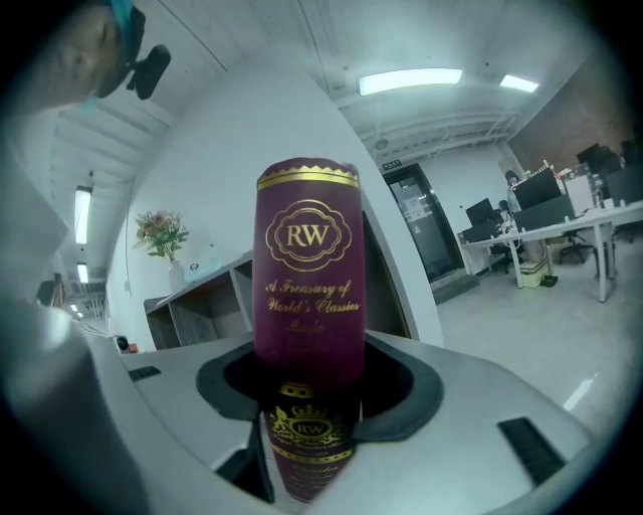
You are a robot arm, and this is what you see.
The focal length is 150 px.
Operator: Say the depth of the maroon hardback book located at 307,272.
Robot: 2.5 inches
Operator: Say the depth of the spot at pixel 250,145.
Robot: 16.9 inches
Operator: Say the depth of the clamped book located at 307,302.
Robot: 2.5 inches
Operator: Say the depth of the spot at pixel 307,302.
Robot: 2.5 inches
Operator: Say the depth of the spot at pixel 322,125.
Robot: 14.5 inches
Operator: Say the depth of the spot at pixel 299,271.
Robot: 2.5 inches
